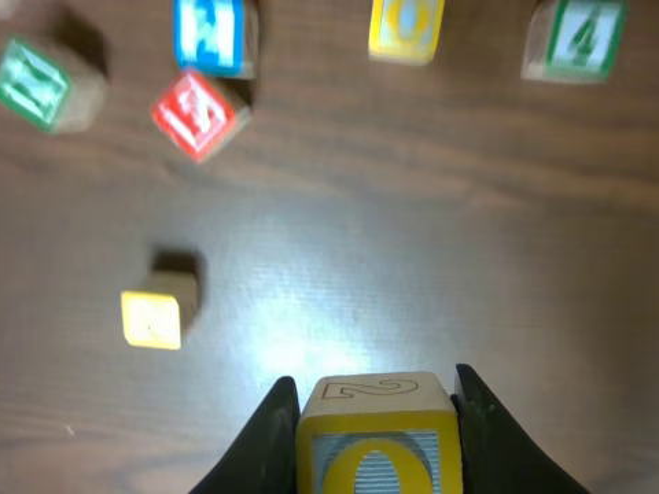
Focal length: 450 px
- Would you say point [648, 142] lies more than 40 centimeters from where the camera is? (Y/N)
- N
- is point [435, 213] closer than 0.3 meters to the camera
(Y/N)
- Y
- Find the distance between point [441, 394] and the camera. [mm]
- 84 millimeters, roughly.
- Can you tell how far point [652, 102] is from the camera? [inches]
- Around 8.6 inches.
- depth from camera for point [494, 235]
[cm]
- 24.7 centimeters, roughly.
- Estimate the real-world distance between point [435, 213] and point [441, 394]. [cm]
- Around 17.3 centimeters, point to point.
